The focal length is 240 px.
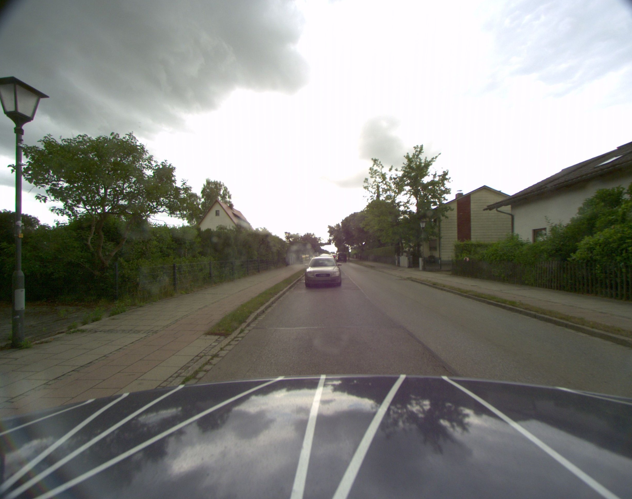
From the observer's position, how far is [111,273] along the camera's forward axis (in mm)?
7557

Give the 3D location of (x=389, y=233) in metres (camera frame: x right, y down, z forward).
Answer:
(7.62, -1.60, 24.21)

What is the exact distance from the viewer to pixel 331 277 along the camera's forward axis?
10626mm

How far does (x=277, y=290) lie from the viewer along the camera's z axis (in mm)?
10017

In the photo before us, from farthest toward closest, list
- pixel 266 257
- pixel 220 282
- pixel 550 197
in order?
pixel 266 257 → pixel 550 197 → pixel 220 282

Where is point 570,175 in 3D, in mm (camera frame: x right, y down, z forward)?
(14633, -4247, 13198)

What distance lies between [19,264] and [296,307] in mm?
6975

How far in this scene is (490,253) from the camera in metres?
11.3

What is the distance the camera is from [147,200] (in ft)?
18.6

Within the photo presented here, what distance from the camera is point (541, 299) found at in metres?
7.22

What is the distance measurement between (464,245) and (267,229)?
58.6ft

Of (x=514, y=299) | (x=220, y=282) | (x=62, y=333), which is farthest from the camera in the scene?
(x=220, y=282)

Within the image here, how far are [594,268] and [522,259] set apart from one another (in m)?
2.49

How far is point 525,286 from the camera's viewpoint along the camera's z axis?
917 cm

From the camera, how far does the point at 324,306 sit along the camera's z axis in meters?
7.55

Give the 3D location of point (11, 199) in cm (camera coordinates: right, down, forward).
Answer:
(-476, -78, 389)

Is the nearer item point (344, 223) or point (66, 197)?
point (66, 197)

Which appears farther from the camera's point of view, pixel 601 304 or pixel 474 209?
pixel 474 209

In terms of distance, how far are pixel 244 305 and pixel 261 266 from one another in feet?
43.1

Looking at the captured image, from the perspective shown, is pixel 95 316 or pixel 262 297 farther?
pixel 262 297

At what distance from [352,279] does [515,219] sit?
11.6m

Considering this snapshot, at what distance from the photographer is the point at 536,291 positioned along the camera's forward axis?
8484 mm

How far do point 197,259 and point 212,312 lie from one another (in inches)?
224
